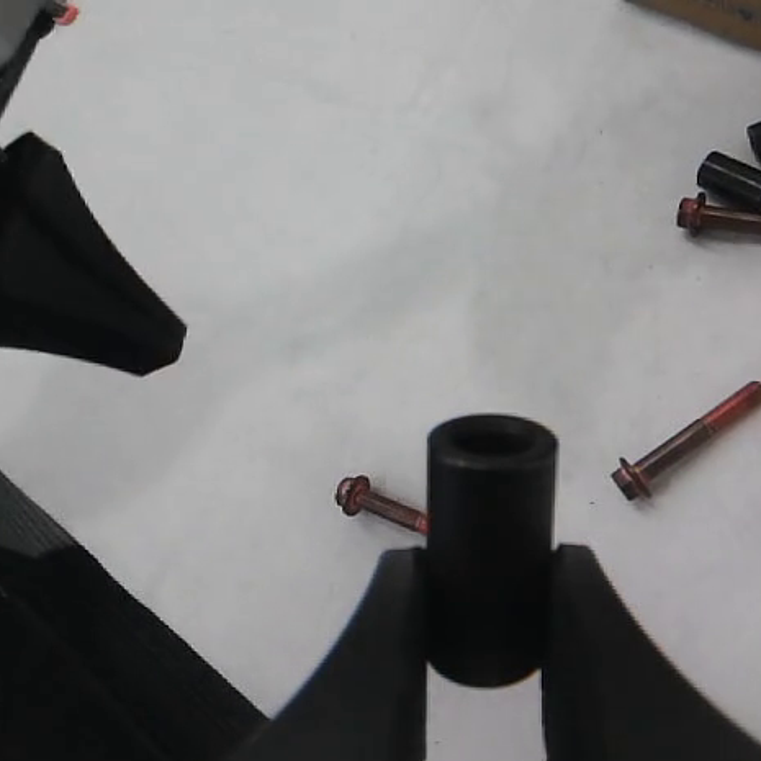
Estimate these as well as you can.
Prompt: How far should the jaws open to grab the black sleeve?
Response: About 17 mm

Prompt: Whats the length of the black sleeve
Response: About 37 mm

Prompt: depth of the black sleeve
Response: About 102 mm

